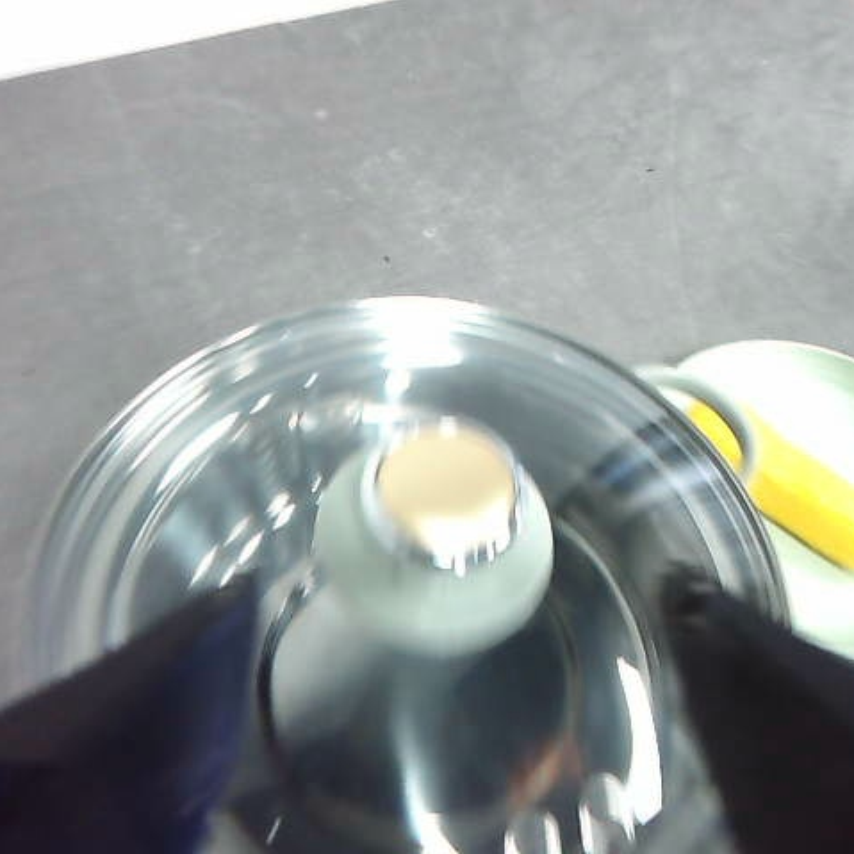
(1) In reach or out of reach: with a 290 mm straight-line reach from the fingertips, is the plate at (847, 412) within reach?
[1] Yes
[2] No
Solution: 2
(2) Is the corn at (796, 489) within a 200 mm straight-line reach from the fingertips of the gripper?
[1] Yes
[2] No
Solution: 2
(3) Which 3D move takes the plate at (847, 412) to the lid at (459, 505), stated as camera left/right, up/down and forward/back distances?
[1] 229 mm to the right, then 29 mm down, then 271 mm back
[2] 229 mm to the left, then 29 mm down, then 271 mm back
[3] 229 mm to the right, then 29 mm up, then 271 mm back
[4] 229 mm to the left, then 29 mm up, then 271 mm back
Solution: 2
